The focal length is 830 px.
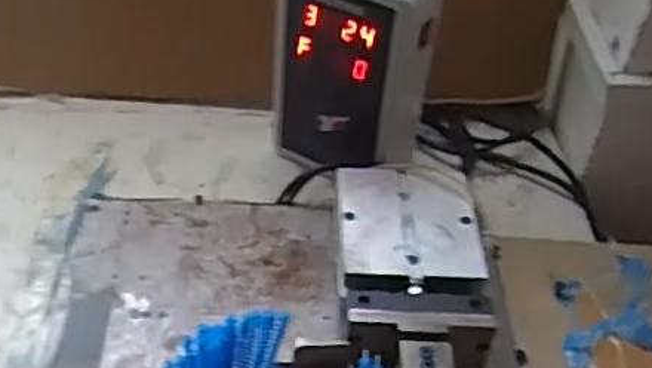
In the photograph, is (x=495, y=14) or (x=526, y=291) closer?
(x=526, y=291)

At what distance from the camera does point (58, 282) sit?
586mm

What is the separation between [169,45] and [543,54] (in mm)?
393

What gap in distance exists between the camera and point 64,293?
57.7 centimetres

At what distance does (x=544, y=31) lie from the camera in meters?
0.76

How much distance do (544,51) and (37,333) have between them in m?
0.50

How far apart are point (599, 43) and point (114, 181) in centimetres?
41.0

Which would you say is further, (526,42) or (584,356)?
(526,42)

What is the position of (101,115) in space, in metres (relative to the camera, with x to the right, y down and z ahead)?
(-0.207, -0.063, 0.754)

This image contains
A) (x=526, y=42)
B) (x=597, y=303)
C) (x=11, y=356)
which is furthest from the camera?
(x=526, y=42)

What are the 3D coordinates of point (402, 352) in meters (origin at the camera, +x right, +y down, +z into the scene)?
(0.046, 0.104, 0.510)

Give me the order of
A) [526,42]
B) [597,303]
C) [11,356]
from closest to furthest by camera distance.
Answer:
[11,356] → [597,303] → [526,42]

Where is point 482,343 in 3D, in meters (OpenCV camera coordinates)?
(0.101, 0.104, 0.545)

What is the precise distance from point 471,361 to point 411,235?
0.318 ft

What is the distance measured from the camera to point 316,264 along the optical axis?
0.62 m

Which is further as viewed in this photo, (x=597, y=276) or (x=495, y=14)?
(x=495, y=14)

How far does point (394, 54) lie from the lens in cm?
60.7

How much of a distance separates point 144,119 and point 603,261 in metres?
0.41

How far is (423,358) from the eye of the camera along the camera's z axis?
50.7 cm

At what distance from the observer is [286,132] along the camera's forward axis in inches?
28.05

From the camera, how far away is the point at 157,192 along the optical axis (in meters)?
0.68

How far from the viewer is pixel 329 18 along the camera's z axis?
62.2cm

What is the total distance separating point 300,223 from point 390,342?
0.518 feet
